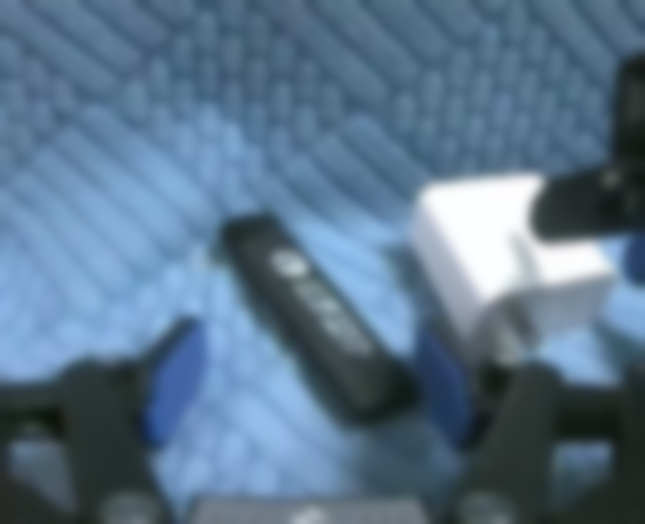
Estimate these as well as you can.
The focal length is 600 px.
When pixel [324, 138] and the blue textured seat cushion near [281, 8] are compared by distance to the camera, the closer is the blue textured seat cushion near [281, 8].
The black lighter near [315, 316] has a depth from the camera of one hundred seventy-four millimetres.
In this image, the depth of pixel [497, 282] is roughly one hundred sixty-six millimetres.
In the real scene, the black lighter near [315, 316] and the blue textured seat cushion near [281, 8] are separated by ninety-five millimetres, point to point.
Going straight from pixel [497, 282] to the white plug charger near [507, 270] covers five millimetres.
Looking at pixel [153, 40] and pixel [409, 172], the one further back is pixel [409, 172].
